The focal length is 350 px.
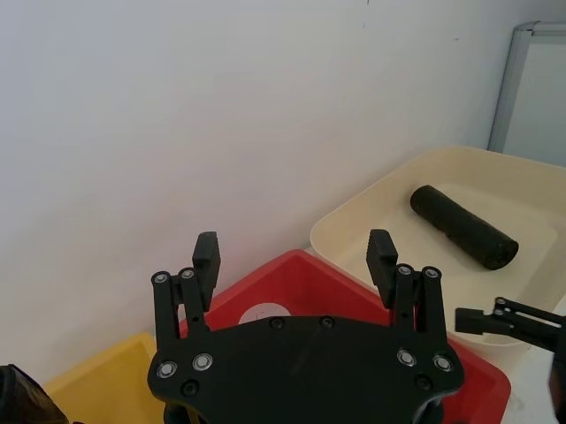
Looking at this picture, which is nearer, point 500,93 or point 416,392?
point 416,392

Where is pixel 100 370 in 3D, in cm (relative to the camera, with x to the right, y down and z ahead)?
(-16.2, 14.0, 30.6)

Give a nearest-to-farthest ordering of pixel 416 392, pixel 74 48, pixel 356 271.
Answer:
pixel 416 392 < pixel 74 48 < pixel 356 271

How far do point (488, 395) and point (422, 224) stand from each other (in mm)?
324

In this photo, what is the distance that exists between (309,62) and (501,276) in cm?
35.4

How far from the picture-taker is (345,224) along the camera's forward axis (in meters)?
0.499

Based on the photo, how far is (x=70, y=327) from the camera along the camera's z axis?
34.4cm

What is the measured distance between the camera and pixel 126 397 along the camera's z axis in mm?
319

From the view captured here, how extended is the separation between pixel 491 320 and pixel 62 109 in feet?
1.135

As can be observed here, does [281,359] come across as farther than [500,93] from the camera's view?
No

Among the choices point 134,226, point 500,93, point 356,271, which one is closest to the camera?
point 134,226

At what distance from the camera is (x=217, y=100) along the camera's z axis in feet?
1.129

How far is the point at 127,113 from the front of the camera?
11.78 inches

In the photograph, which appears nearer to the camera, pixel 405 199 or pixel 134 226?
pixel 134 226

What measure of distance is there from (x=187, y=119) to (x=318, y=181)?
0.210m

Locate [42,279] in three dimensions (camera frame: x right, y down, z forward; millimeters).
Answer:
(-213, 59, 306)

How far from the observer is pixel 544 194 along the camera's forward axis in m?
0.498

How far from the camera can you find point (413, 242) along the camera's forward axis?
524 mm

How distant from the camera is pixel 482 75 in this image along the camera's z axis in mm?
609

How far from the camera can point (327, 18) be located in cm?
37.0

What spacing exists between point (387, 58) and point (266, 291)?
0.335 metres

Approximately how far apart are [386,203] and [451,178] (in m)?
0.143

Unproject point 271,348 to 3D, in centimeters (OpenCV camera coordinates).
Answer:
(-0.3, 4.3, 11.0)
